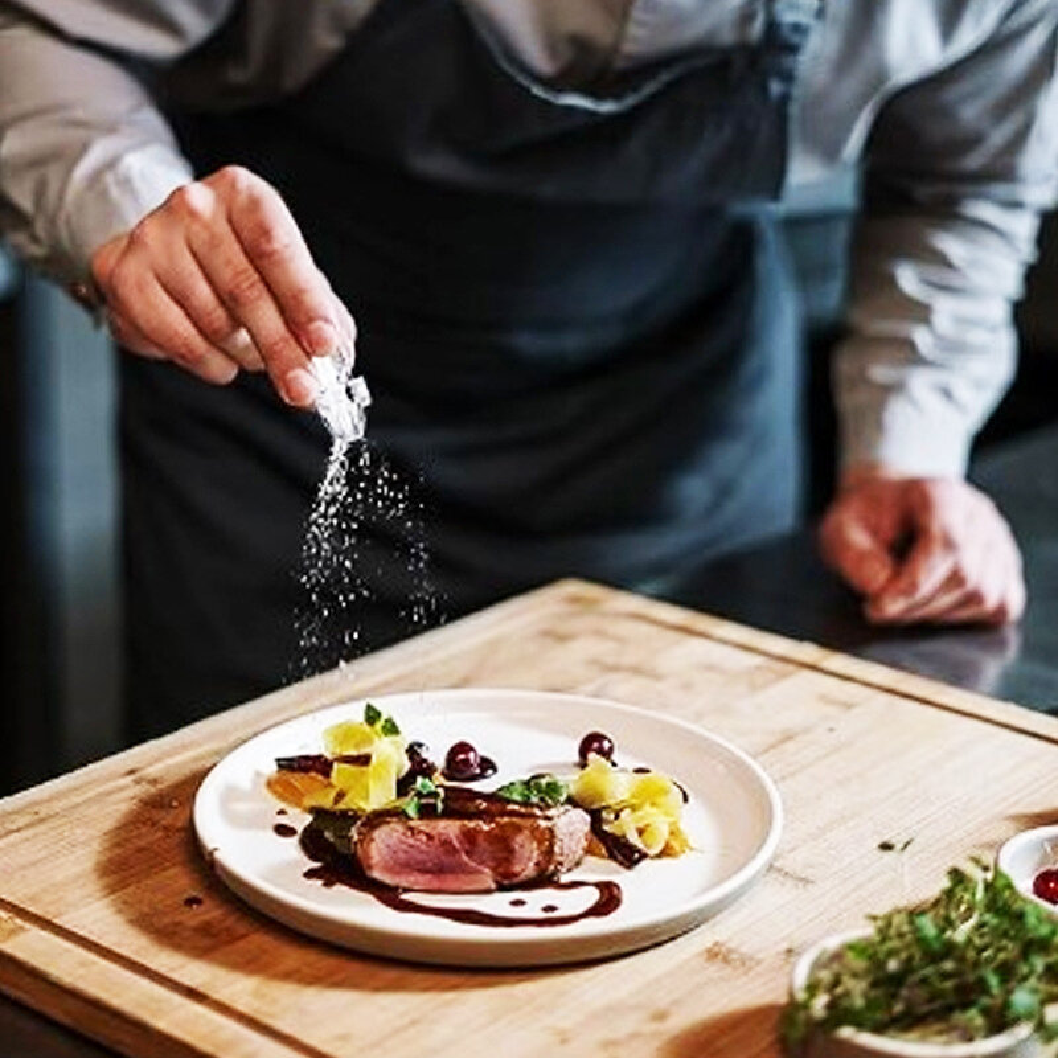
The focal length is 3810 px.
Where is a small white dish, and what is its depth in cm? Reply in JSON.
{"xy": [515, 749], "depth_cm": 179.5}
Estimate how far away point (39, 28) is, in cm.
200.3
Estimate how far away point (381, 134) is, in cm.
213.9
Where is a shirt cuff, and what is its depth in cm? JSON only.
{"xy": [115, 205], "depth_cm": 190.0}
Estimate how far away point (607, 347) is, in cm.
230.6
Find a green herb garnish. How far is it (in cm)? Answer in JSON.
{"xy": [536, 791], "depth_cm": 167.6}
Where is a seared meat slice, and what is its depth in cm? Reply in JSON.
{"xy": [471, 845], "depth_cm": 162.5}
